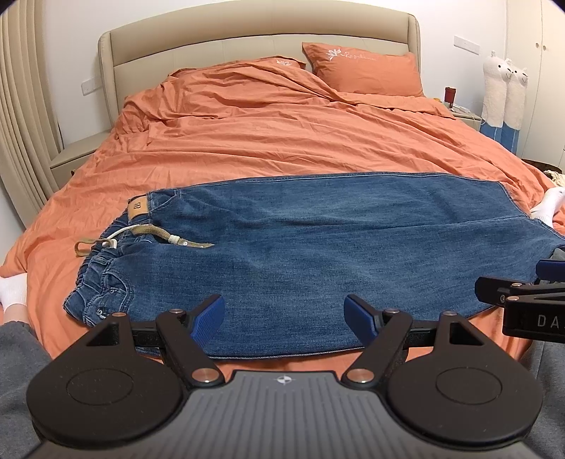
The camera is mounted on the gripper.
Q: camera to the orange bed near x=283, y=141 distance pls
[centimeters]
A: It's about 70.6 cm away.
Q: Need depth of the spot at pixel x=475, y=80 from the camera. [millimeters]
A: Maybe 1441 mm.
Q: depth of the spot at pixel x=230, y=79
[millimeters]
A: The spot at pixel x=230, y=79 sits about 976 mm away.
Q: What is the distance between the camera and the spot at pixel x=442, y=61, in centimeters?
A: The camera is 133.6 cm from the spot at pixel x=442, y=61.
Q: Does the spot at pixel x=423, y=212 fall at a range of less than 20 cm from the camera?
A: No
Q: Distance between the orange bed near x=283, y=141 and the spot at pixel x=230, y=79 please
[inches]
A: The distance is about 21.5 in.
